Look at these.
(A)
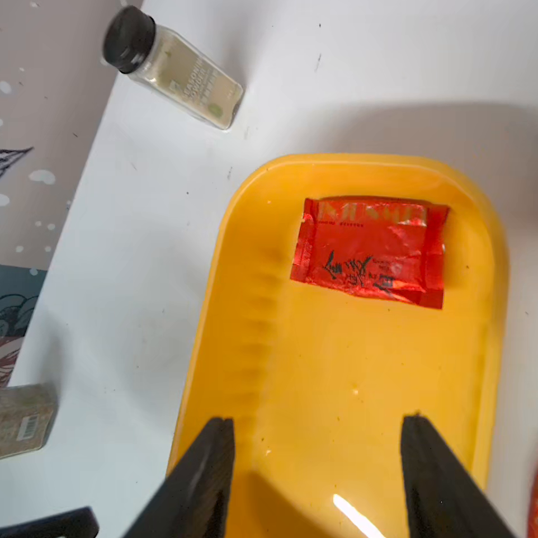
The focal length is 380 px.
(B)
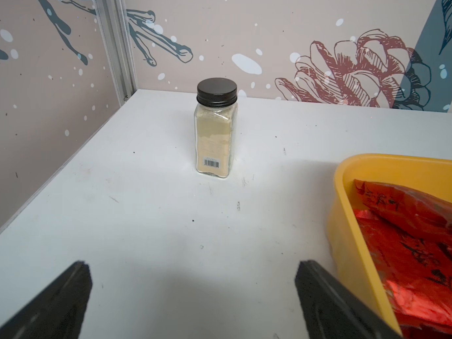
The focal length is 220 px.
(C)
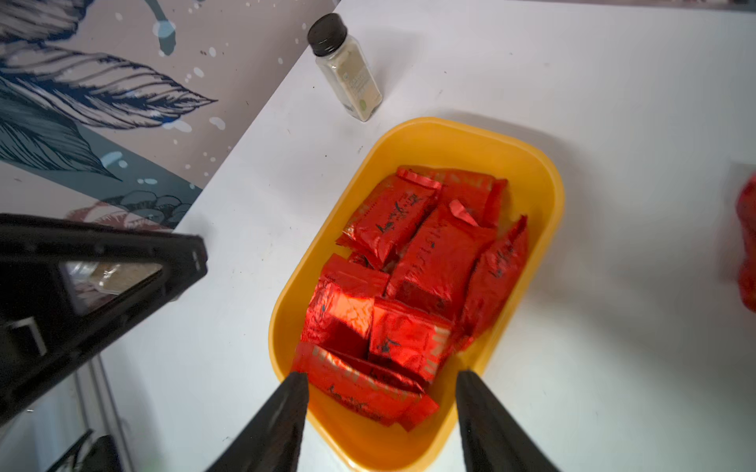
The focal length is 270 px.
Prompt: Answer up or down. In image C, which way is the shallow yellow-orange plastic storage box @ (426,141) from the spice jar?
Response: Down.

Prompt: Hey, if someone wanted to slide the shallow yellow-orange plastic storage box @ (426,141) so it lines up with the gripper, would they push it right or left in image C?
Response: Left.

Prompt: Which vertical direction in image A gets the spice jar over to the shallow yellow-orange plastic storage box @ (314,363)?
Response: Down.

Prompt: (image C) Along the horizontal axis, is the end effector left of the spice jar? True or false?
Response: False.

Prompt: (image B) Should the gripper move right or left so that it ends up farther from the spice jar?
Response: Left.

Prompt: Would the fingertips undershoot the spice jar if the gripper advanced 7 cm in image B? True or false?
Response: True.

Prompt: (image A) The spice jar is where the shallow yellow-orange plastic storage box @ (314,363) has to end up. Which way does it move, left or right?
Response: Left.

